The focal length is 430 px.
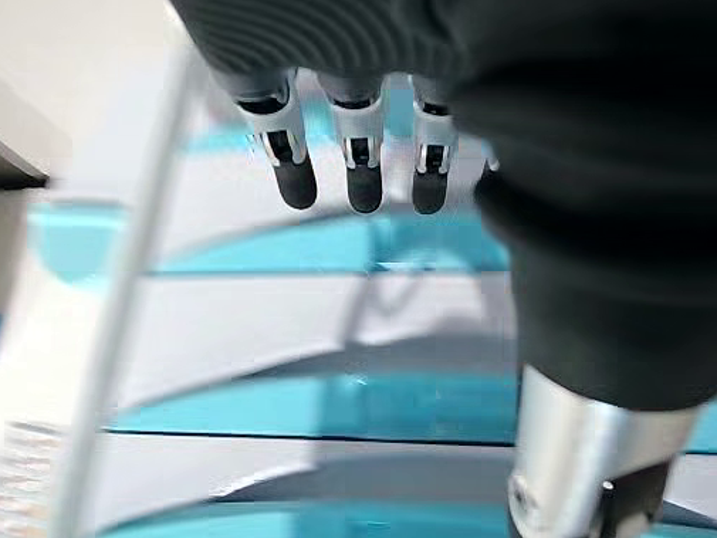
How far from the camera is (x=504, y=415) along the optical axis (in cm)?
22.1

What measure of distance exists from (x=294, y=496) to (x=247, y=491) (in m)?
0.027

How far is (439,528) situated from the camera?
7.90 inches

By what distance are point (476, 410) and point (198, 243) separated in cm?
22.6

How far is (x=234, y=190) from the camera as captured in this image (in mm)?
342

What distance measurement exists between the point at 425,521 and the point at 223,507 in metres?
0.111

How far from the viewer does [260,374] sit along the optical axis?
0.264 m

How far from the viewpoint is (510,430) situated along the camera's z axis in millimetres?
218

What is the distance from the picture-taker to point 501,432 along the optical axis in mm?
218

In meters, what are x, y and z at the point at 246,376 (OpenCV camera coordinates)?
(-0.069, 0.066, 0.265)

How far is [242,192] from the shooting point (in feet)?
1.116

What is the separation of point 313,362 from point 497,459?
11.9 cm

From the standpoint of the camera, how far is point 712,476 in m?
0.195

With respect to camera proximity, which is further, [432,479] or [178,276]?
[178,276]

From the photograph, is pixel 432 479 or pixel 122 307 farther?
pixel 122 307

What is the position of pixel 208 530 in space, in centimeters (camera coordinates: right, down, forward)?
(-8.2, 14.1, 22.6)

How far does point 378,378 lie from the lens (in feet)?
0.807

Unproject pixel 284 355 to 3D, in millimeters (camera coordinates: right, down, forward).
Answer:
(-46, 54, 267)

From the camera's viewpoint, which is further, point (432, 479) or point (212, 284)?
point (212, 284)

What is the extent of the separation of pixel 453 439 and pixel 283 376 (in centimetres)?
10.7

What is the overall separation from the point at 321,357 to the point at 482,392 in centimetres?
9.7
